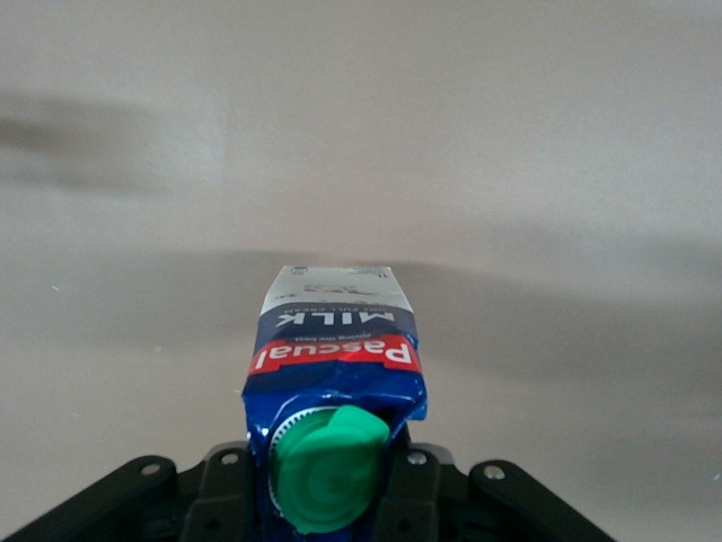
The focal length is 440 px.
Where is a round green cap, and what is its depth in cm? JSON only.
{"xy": [327, 456], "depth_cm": 11.4}
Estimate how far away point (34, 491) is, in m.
0.437
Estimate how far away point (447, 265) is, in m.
0.409
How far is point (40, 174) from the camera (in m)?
0.381
